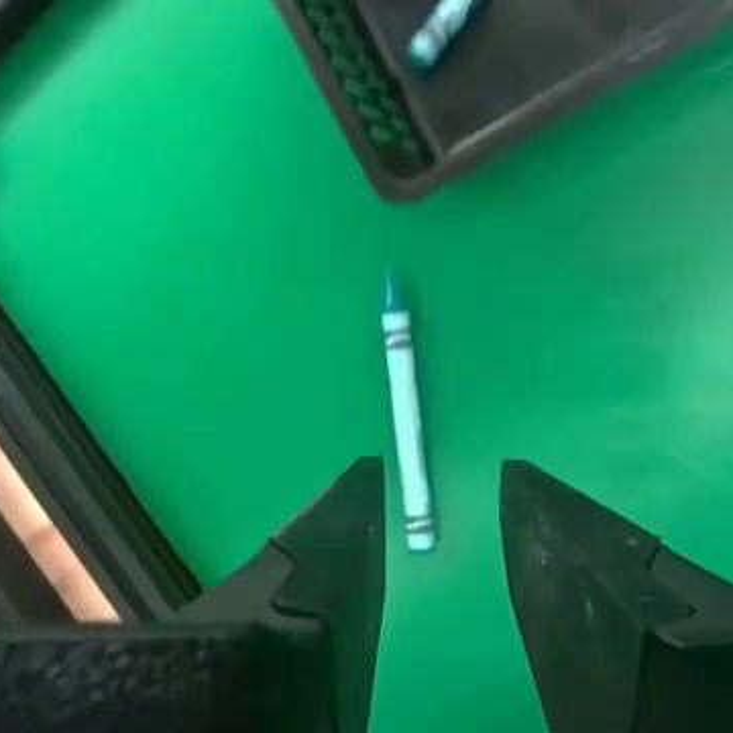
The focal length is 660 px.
The black tray near <544, 51> is located 147mm from the end effector's fingertips.
To bring the jaws onto the blue crayon near <426, 41> vertically in the wrist view, the gripper should travel 81mm up.
Along the tool axis, the blue crayon near <426, 41> sits beyond the tool tip by 120mm.
